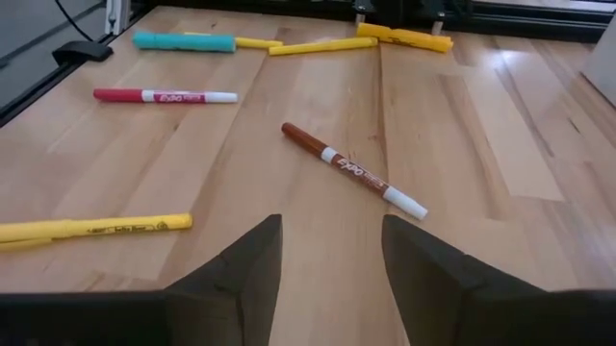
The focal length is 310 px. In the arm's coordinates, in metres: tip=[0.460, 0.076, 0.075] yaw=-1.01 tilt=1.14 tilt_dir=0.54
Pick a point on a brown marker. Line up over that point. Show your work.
Brown marker: at (352, 170)
Going straight down, the gripper lands at: (319, 319)
Offset right in the picture ≈ 0.028 m
Offset up in the picture ≈ 0.106 m
Picture right, in the arm's axes = (cos(yaw), sin(yaw)) = (cos(-1.01), sin(-1.01)) = (0.532, -0.847)
Picture up, in the arm's axes = (-sin(yaw), cos(yaw)) = (0.847, 0.532)
Move = offset right · picture right + offset up · picture up = 0.028 · (0.532, -0.847) + 0.106 · (0.847, 0.532) = (0.105, 0.033) m
Target = tip + move = (0.460, 0.076) + (0.105, 0.033) = (0.565, 0.109) m
Length of the move = √(0.105² + 0.033²) = 0.110 m
Lined up before moving (within 0.02 m)? 0.110 ≥ 0.02, so no
